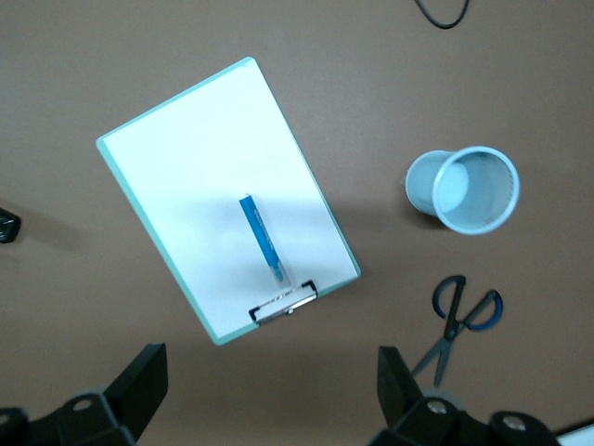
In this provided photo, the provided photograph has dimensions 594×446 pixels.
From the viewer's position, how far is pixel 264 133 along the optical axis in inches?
17.50

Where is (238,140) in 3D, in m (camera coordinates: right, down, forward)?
(-0.076, -0.104, 0.445)

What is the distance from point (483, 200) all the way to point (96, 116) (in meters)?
0.47

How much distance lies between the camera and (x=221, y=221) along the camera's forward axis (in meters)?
0.46

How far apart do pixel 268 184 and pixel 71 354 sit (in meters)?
0.36

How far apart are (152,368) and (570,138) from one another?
21.16 inches

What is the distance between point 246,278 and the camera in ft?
1.56

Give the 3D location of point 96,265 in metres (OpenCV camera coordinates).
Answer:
(-0.267, 0.054, 0.470)

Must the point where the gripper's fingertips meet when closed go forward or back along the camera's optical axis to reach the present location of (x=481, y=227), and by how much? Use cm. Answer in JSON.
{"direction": "forward", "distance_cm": 21.5}

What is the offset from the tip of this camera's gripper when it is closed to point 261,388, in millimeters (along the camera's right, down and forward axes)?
(-43, 172, 341)

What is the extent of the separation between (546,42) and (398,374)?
49.2 cm

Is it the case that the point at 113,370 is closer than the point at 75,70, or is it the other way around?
the point at 75,70

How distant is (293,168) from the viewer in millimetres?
452

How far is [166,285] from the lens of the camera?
0.48 m

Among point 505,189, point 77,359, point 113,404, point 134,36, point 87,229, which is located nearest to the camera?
point 113,404

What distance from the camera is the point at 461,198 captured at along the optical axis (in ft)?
1.49

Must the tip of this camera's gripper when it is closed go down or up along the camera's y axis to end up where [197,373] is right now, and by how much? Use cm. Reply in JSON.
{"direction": "down", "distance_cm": 14.7}

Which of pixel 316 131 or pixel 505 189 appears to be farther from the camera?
pixel 316 131

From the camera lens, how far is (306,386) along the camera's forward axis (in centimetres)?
50.5

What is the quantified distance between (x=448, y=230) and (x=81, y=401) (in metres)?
0.45

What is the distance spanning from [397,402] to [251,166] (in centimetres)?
37.0

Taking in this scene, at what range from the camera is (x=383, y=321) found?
491mm

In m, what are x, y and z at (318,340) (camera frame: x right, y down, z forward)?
(0.027, 0.159, 0.494)

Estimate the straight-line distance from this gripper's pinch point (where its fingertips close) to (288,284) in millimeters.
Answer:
313

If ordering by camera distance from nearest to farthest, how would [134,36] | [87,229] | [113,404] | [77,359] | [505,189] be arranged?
[113,404], [505,189], [134,36], [87,229], [77,359]

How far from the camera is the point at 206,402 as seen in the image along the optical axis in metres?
0.51

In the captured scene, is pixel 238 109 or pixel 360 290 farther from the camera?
pixel 360 290
